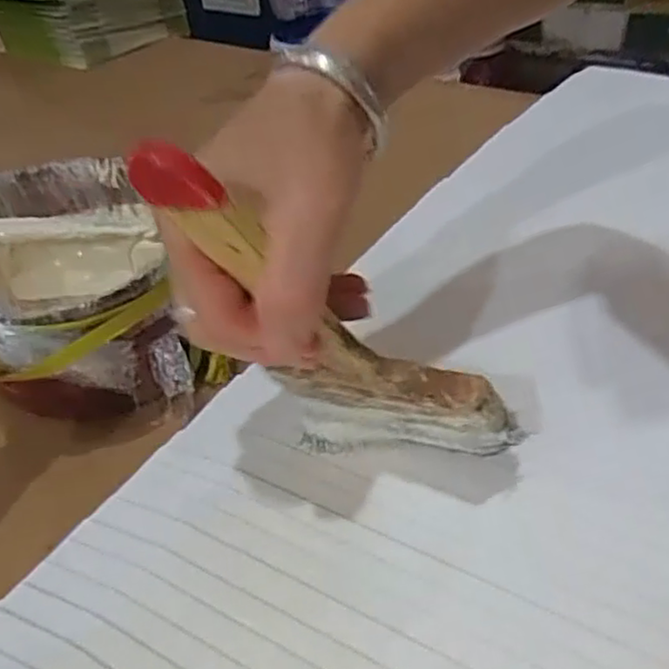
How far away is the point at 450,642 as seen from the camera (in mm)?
266

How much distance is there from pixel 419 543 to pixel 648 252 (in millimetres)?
304

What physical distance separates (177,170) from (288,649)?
7.48 inches

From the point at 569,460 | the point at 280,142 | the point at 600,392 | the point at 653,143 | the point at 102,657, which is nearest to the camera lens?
the point at 280,142

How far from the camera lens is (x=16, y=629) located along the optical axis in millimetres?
286

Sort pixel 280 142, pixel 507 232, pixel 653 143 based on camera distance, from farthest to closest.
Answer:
1. pixel 653 143
2. pixel 507 232
3. pixel 280 142

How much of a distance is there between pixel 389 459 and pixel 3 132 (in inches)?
29.02

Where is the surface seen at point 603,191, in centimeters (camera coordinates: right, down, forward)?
(23.5, -12.4, 58.3)

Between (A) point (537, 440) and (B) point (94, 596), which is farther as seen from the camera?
(A) point (537, 440)

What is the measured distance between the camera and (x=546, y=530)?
307 millimetres

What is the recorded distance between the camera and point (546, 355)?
40.3cm

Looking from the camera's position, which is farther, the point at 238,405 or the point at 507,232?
the point at 507,232

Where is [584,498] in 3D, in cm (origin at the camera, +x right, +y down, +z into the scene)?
(12.2, 8.1, 32.0)

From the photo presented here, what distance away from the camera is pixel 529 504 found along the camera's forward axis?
319mm

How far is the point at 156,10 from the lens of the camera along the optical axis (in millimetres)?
1123

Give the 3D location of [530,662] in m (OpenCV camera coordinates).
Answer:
(0.078, 0.131, 0.258)

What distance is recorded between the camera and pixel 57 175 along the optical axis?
0.502m

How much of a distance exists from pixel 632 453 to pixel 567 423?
37 mm

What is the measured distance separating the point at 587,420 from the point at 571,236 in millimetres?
200

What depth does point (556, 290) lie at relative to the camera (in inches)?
17.71

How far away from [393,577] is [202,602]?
0.083 metres

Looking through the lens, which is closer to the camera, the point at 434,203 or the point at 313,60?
the point at 313,60

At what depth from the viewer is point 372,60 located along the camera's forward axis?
0.858 feet
